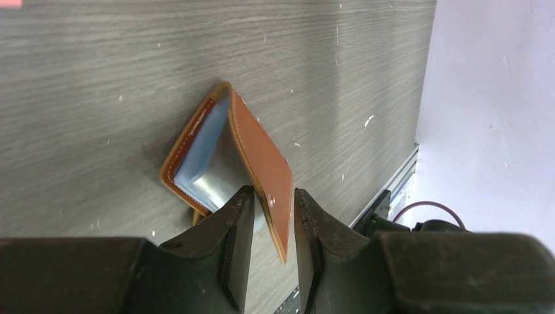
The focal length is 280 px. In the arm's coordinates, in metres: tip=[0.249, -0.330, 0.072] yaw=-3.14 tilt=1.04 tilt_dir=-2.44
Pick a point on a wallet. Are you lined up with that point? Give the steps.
Wallet: at (224, 156)
Going straight down, the gripper lands at: (268, 191)
Gap right in the image ≈ -0.005 m
Gap up in the image ≈ 0.015 m
Image right, in the arm's axes = (cos(yaw), sin(yaw)) = (cos(-3.14), sin(-3.14)) = (-1.000, -0.002)
Image up, in the arm's axes = (-sin(yaw), cos(yaw)) = (0.002, -1.000)
Move = gap right × image right + gap up × image up = -0.005 × (-1.000, -0.002) + 0.015 × (0.002, -1.000) = (0.005, -0.015) m
Goal = tip + move = (0.249, -0.330) + (0.005, -0.015) = (0.254, -0.345) m
Length of the move = √(0.005² + (-0.015)²) = 0.016 m
Lined up (within 0.02 m)? 0.016 < 0.02, so yes
